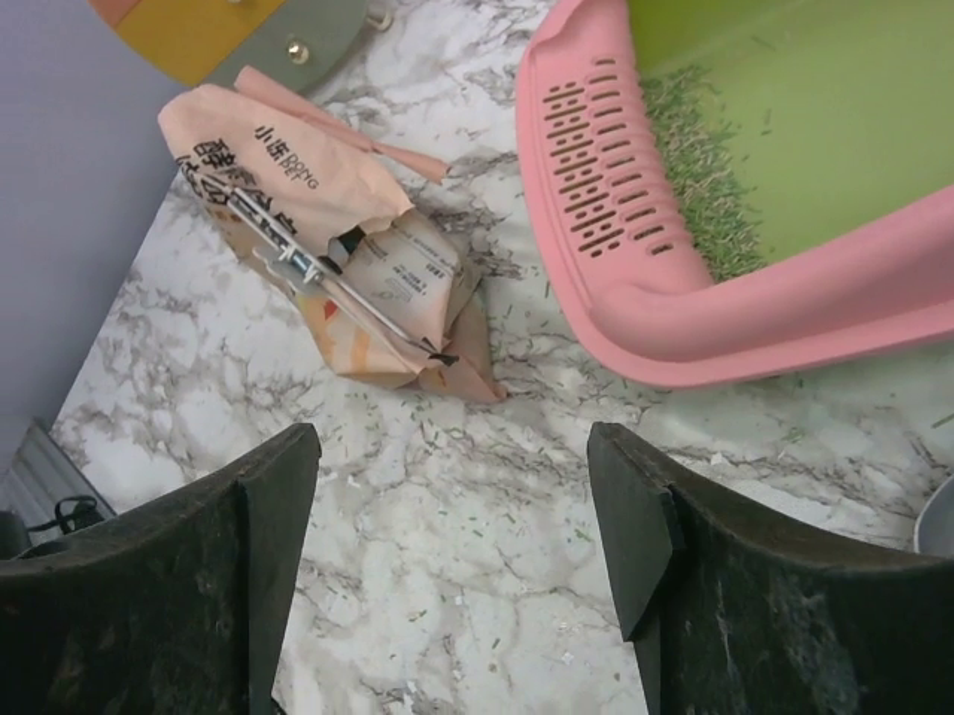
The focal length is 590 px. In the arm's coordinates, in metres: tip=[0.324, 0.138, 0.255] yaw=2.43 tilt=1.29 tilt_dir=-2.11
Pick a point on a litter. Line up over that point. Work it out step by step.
Litter: at (701, 179)
Going straight down, the gripper lands at: (665, 513)
Offset right in the picture ≈ 0.051 m
Offset up in the picture ≈ 0.209 m
Picture right, in the arm's axes = (cos(yaw), sin(yaw)) = (cos(2.43), sin(2.43)) = (-0.757, 0.653)
Picture up, in the arm's axes = (-sin(yaw), cos(yaw)) = (-0.653, -0.757)
Move = offset right × picture right + offset up × picture up = 0.051 × (-0.757, 0.653) + 0.209 × (-0.653, -0.757) = (-0.175, -0.125) m
Target = tip + move = (0.324, 0.138) + (-0.175, -0.125) = (0.149, 0.013) m
Distance to move = √((-0.175)² + (-0.125)²) = 0.215 m
Lined up already (within 0.02 m)? 0.215 ≥ 0.02, so no
